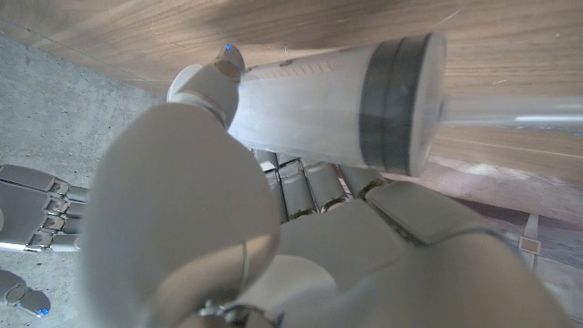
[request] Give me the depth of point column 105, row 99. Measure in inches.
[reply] approximately 27.6in
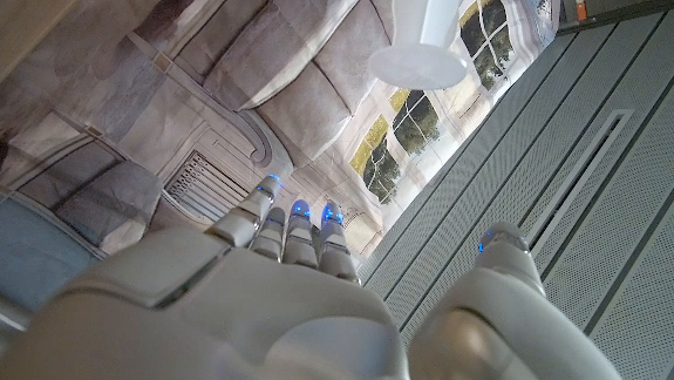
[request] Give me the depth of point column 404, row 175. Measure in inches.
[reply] approximately 32.5in
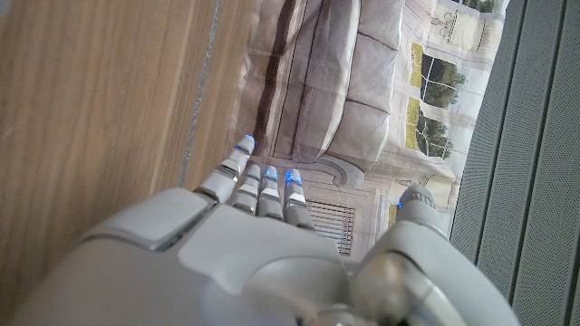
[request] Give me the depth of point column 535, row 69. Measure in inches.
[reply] approximately 46.8in
